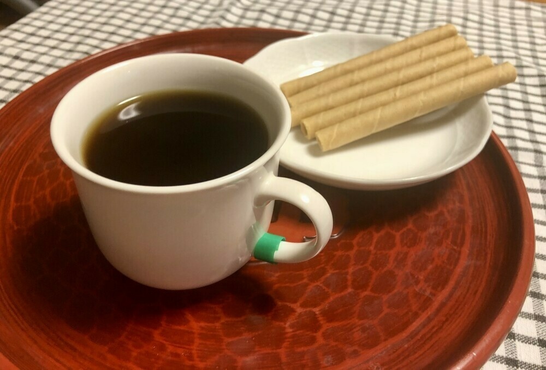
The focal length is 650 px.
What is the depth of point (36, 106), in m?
0.315
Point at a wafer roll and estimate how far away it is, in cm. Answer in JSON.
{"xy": [414, 106], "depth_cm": 31.0}
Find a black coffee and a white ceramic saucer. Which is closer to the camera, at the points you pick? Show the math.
Black coffee: at (174, 138), depth ≈ 26.7 cm
White ceramic saucer: at (380, 148), depth ≈ 31.2 cm
Depths: 26.7 < 31.2
Closer: black coffee
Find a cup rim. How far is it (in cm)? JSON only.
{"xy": [172, 188], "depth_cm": 20.6}
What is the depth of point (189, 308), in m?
0.242
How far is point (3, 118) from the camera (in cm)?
30.3
